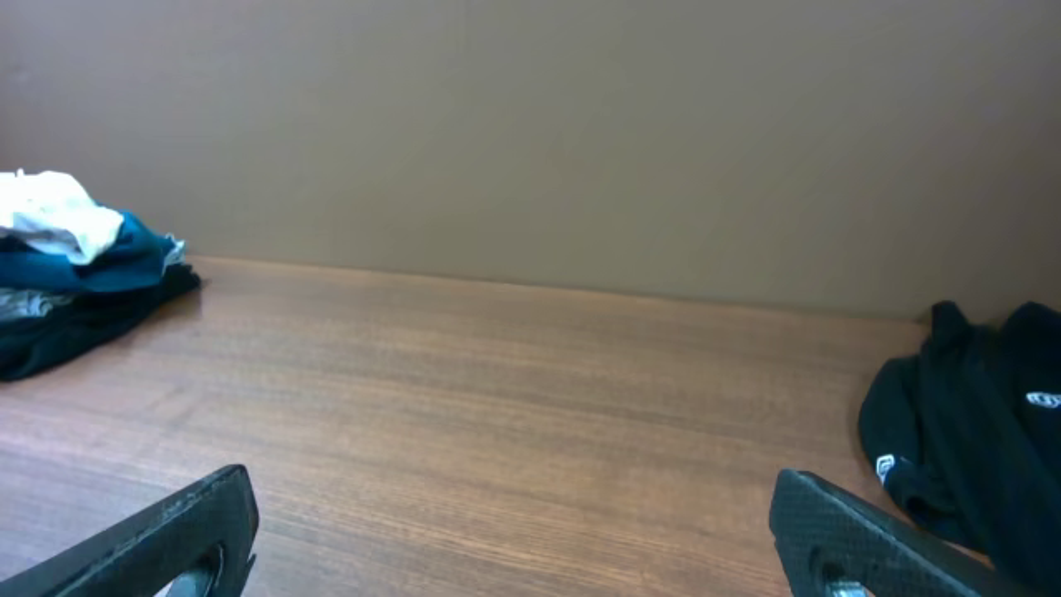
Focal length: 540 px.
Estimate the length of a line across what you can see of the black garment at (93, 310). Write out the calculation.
Actual size ≈ 5.2 cm
Endpoints: (87, 293), (104, 341)
Size in pixels = √((104 - 87)² + (341 - 293)²) = 51 px
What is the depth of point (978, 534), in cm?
30.8
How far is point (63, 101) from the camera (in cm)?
72.2
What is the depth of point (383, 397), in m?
0.449
